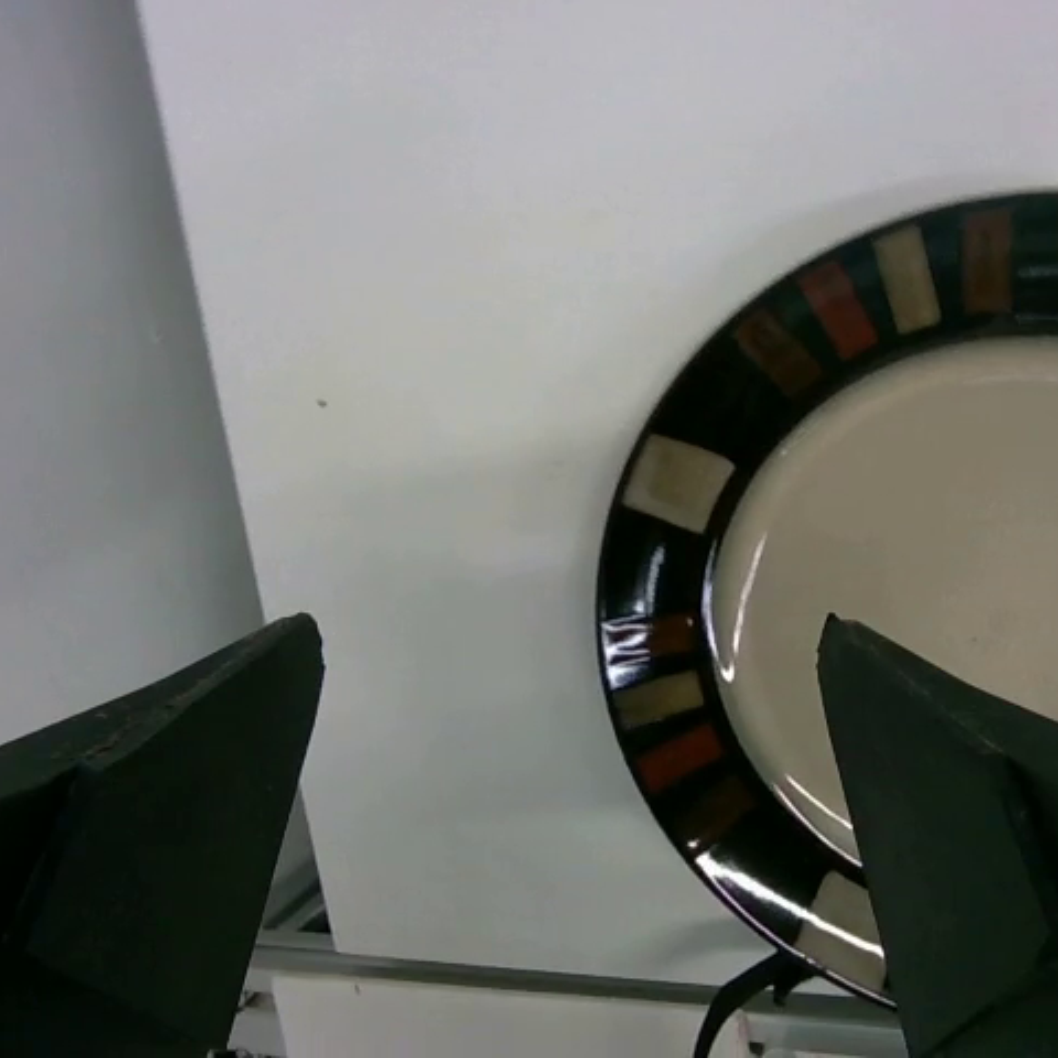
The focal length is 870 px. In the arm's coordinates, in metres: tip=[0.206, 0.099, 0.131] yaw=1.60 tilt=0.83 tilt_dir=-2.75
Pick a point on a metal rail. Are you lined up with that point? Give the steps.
Metal rail: pixel (512, 975)
Going straight down, the gripper lands at: (714, 557)
Offset right in the image ≈ -0.082 m
Offset up in the image ≈ -0.163 m
Image right, in the arm's axes = (cos(yaw), sin(yaw)) = (cos(1.60), sin(1.60)) = (-0.029, 1.000)
Image up, in the arm's axes = (-sin(yaw), cos(yaw)) = (-1.000, -0.029)
Move = offset right · image right + offset up · image up = -0.082 · (-0.029, 1.000) + (-0.163) · (-1.000, -0.029) = (0.165, -0.077) m
New position = tip + move = (0.206, 0.099) + (0.165, -0.077) = (0.371, 0.022) m
Distance to move = √(0.165² + (-0.077)²) = 0.182 m
Lined up (within 0.02 m)? 0.182 ≥ 0.02, so no
